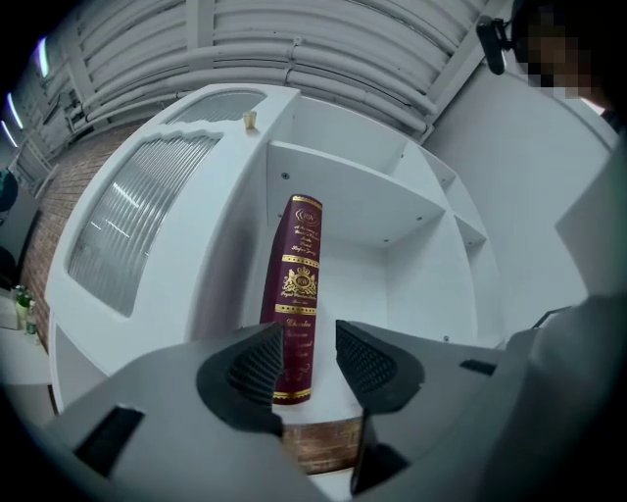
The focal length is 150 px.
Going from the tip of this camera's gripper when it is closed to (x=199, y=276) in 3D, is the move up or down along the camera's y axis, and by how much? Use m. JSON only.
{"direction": "up", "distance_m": 0.034}

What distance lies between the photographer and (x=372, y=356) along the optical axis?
6.1 cm

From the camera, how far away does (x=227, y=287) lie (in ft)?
0.502

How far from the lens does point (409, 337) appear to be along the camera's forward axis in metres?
0.059

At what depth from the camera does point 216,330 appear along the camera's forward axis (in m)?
0.132

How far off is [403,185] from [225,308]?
337 mm

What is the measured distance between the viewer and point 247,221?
0.624ft

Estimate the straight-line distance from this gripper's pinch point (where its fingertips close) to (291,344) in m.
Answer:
0.040

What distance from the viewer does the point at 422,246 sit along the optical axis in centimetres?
32.3

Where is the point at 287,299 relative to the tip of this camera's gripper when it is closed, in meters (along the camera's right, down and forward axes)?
(-0.032, -0.009, 0.020)

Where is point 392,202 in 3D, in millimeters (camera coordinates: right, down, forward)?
(161, -98, 276)

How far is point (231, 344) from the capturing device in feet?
0.189

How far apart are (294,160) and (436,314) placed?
41.0cm

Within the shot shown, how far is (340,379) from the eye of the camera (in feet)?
0.985

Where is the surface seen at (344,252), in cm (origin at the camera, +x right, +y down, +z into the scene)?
(9.0, 0.7, 43.1)

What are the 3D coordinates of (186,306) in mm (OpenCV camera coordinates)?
(-90, 40, 82)

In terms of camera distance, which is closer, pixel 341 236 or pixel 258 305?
pixel 258 305

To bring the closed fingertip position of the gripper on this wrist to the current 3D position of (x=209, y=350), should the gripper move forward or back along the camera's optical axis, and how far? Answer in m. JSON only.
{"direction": "back", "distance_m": 0.060}

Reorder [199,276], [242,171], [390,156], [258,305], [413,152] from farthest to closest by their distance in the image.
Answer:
1. [390,156]
2. [413,152]
3. [258,305]
4. [242,171]
5. [199,276]

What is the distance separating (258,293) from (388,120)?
1.315m

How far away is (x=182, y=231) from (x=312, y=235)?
0.125 meters

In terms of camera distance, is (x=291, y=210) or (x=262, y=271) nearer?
(x=291, y=210)

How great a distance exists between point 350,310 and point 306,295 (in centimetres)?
28.3

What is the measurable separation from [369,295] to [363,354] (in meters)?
0.369

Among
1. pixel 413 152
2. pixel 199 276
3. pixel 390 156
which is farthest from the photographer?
pixel 390 156

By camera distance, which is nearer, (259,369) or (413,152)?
(259,369)

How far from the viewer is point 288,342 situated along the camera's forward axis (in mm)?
115
